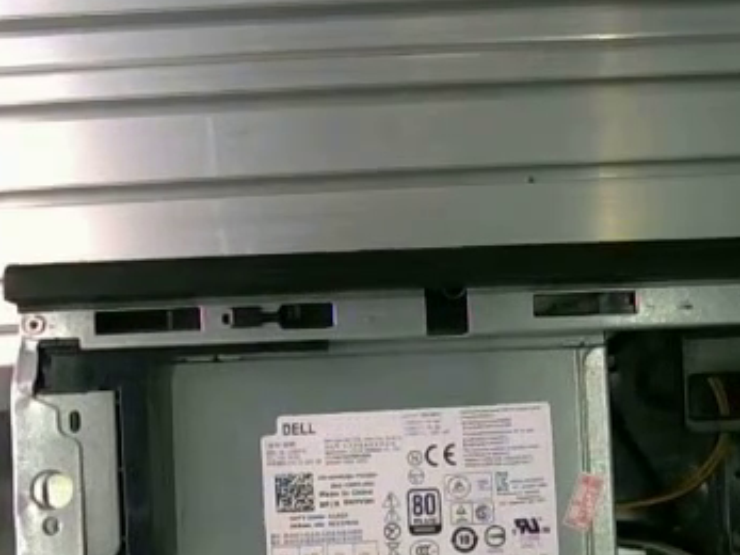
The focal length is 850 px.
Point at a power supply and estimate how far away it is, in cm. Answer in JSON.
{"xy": [370, 498], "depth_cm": 22.2}
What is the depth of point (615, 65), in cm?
38.6
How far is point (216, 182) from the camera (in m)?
0.381
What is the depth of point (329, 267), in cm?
21.0
